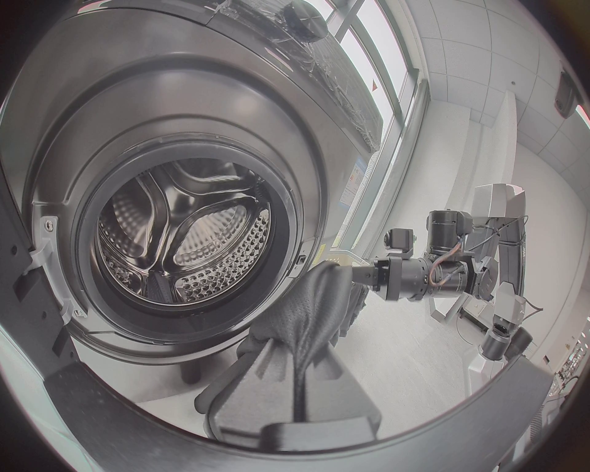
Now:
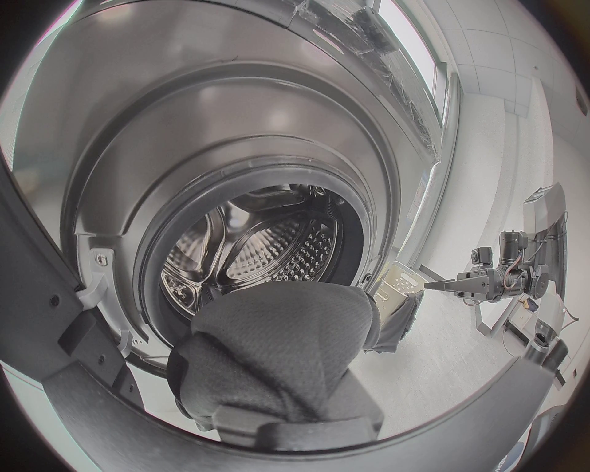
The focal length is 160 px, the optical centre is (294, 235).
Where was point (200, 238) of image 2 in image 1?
[146, 223]
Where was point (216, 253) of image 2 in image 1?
[161, 238]
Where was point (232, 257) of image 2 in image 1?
[178, 242]
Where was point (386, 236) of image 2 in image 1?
[318, 218]
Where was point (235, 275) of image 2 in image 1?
[183, 262]
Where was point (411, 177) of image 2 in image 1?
[341, 162]
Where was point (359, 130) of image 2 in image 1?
[276, 113]
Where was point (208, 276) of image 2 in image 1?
[154, 263]
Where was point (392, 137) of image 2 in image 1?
[315, 121]
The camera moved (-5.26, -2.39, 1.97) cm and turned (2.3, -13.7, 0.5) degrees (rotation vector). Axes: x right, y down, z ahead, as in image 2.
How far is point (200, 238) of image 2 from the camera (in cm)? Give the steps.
In image 1: (146, 223)
Lens distortion: too large to triangulate
Estimated depth ~ 39.4 cm
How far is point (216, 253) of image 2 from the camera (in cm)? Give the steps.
In image 1: (161, 238)
Lens distortion: too large to triangulate
Estimated depth ~ 42.7 cm
